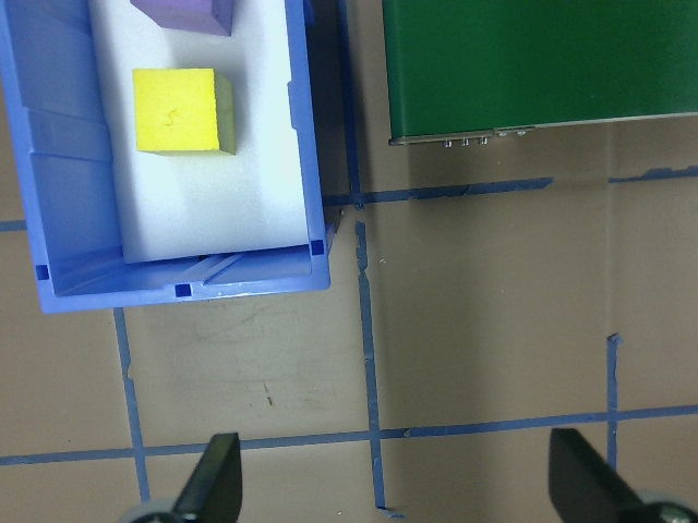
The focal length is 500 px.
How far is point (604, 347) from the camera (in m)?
0.493
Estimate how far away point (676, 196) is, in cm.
47.0
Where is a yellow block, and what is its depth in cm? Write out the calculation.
Position in the image: (180, 110)
Edge pixels: (134, 111), (233, 111)
Span in pixels = 233 - 134 = 99 px
Actual span ≈ 7.7 cm
Distance = focal length · actual span / span in pixels = 500 · 7.7 / 99 = 38.9 cm
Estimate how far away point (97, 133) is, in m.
0.415
